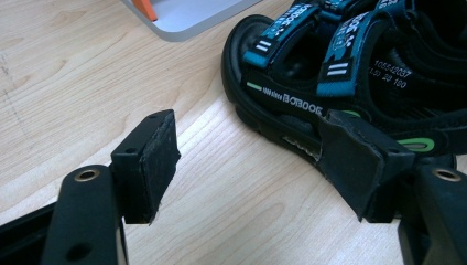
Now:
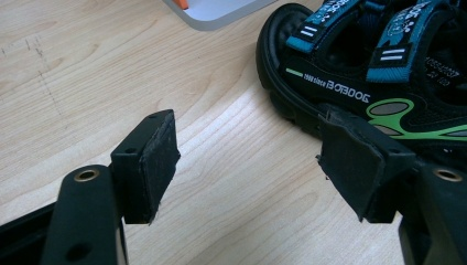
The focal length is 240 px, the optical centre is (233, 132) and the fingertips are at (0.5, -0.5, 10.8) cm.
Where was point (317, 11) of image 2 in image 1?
[273, 24]
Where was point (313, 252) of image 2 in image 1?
[280, 263]
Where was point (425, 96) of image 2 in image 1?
[369, 109]
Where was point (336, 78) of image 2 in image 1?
[291, 92]
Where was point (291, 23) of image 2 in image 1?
[254, 35]
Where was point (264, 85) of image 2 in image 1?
[230, 98]
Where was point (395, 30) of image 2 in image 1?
[338, 44]
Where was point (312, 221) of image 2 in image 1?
[279, 232]
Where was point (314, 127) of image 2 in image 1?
[279, 138]
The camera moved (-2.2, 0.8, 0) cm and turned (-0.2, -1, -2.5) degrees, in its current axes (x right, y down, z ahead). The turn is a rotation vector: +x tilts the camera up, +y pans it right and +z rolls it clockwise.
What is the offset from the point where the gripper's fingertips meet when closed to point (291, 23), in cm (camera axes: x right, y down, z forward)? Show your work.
Same point in image 1: (254, 35)
Lens distortion: small
With the camera's turn undone = (254, 35) rotated by (0.2, 1, 2.5) degrees = (263, 35)
Disparity in x = 263 - 291 = -28 px
Pixels from centre = 263 - 233 = 30 px
Depth = (focal length * move right - pixels from centre * move ahead) / disparity = (240 * (-2.2) - 30 * 0) / (-28) = (-528 - 0) / (-28) = -528 / (-28) = 18.9 cm
Right of the camera = (x - centre x) * depth / focal length = (291 - 233) * 18.9 / 240 = 4.6 cm
Down from the camera = (y - centre y) * depth / focal length = (23 - 132) * 18.9 / 240 = -8.6 cm
Offset = (right, down, depth) - fingertips = (4.6, -8.6, 18.9) - (0.5, -0.5, 10.8) = (4.1, -8.1, 8.1) cm
Is that point where the fingertips would close? no
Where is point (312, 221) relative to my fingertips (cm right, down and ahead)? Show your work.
Same point in image 1: (279, 232)
Lens distortion: small
With the camera's turn undone = (279, 232) rotated by (0.2, 1, 2.5) degrees = (279, 233)
Disparity in x = 279 - 312 = -33 px
Pixels from centre = 279 - 233 = 46 px
Depth = (focal length * move right - pixels from centre * move ahead) / disparity = (240 * (-2.2) - 46 * 0) / (-33) = (-528 - 0) / (-33) = -528 / (-33) = 16.0 cm
Right of the camera = (x - centre x) * depth / focal length = (312 - 233) * 16.0 / 240 = 5.3 cm
Down from the camera = (y - centre y) * depth / focal length = (221 - 132) * 16.0 / 240 = 5.9 cm
Offset = (right, down, depth) - fingertips = (5.3, 5.9, 16.0) - (0.5, -0.5, 10.8) = (4.8, 6.4, 5.2) cm
Is that point where the fingertips would close? no
